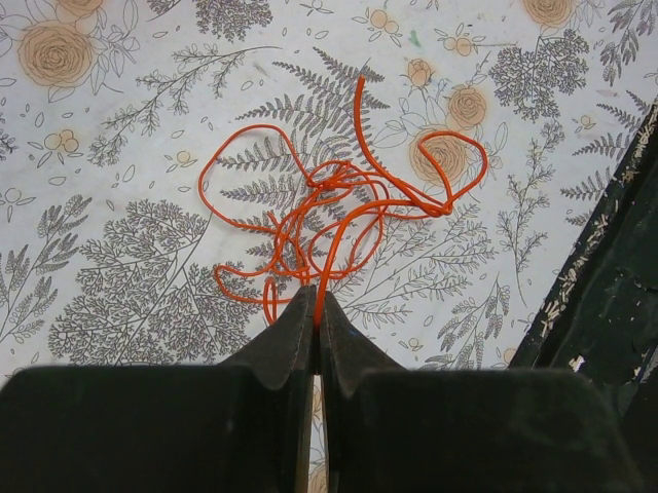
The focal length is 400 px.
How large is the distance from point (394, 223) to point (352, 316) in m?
0.06

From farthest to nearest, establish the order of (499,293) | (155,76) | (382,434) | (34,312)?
1. (499,293)
2. (155,76)
3. (34,312)
4. (382,434)

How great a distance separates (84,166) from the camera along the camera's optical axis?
0.23 metres

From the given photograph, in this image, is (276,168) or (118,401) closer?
(118,401)

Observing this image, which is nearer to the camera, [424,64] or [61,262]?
[61,262]

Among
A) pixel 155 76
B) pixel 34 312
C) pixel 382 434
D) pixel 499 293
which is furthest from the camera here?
pixel 499 293

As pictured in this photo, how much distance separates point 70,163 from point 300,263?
14.3 cm

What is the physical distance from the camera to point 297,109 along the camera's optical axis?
25.0 cm

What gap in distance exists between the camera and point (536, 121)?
27.6 centimetres

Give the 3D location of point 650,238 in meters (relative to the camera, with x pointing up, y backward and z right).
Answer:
(0.008, -0.288, 0.238)

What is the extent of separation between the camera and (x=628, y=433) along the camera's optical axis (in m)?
0.27

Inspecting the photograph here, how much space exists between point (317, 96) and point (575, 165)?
0.608ft

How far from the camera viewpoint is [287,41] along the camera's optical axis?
253mm

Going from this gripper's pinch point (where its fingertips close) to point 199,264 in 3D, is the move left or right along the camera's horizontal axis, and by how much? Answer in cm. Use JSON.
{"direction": "left", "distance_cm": 6.9}

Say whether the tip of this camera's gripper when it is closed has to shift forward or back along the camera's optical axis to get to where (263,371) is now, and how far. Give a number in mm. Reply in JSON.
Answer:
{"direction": "back", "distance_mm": 77}

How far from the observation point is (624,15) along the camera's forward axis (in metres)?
0.29

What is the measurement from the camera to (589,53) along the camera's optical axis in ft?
0.94

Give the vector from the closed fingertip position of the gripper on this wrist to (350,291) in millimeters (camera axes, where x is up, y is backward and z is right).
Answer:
(-7, -97, 19)

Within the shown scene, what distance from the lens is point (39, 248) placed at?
0.22m

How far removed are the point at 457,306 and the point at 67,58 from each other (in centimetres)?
27.8

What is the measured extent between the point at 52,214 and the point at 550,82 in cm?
33.1

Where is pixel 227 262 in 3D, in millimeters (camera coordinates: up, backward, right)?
(-7, -237, -55)

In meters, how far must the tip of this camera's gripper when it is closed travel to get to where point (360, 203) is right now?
0.12

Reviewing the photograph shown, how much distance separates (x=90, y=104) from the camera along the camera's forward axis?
0.23 metres

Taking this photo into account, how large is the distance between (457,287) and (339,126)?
126mm

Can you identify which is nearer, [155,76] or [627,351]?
[155,76]

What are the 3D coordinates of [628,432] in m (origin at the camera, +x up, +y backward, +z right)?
(-0.124, -0.271, 0.210)
